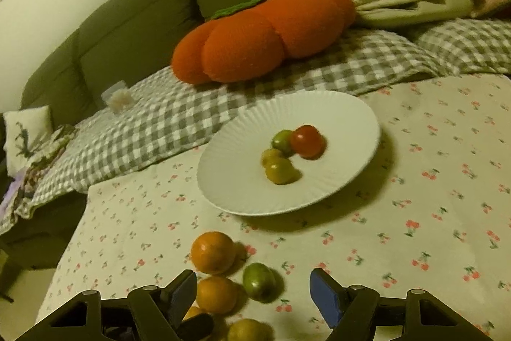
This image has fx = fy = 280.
[request] After a horizontal flip of the image, would the red tomato at (308, 143) sit on the right side of the yellow fruit at (217, 294)?
a. yes
b. no
[reply] b.
[request] If a robot asked for the rightmost of the yellow fruit at (217, 294) and the red tomato at (308, 143) picked the yellow fruit at (217, 294), did it make a mistake?
a. no
b. yes
[reply] b.
[request] Ranked by vertical place in the image, with rank 1 nearest the top edge, which of the red tomato at (308, 143) or the green fruit at (260, 285) has the higher-numbered rank?
a. the green fruit
b. the red tomato
[reply] a.
